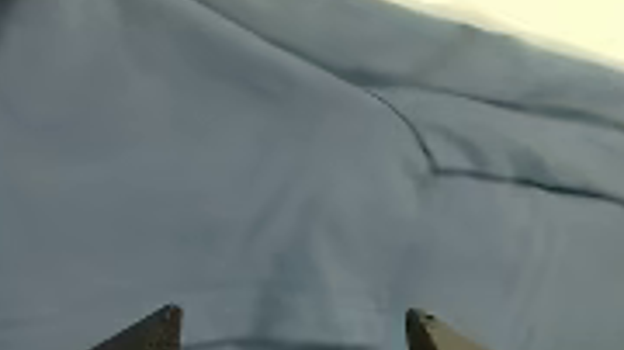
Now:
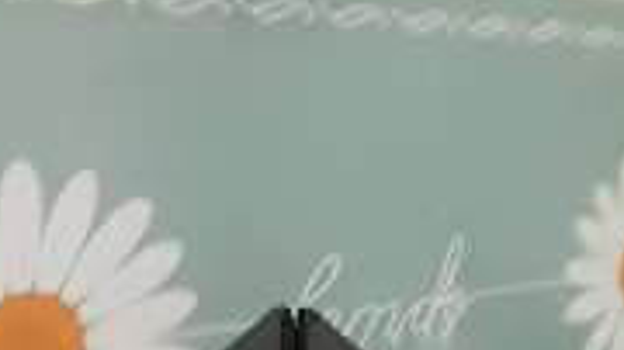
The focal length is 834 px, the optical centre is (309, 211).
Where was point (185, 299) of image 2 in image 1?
out of view
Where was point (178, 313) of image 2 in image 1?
out of view
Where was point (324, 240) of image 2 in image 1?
out of view
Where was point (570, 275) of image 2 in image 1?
out of view
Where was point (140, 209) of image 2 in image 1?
out of view
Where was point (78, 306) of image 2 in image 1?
out of view
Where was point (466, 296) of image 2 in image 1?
out of view
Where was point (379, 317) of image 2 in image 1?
out of view
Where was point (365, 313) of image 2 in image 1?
out of view
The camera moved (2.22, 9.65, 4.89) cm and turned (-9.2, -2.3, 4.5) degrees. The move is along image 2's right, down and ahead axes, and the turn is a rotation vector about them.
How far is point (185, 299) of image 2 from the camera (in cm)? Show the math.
In image 1: out of view, so can't triangulate
Estimated depth ≈ 29.9 cm
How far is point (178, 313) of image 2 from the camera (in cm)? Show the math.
In image 1: out of view, so can't triangulate
Estimated depth ≈ 29.8 cm
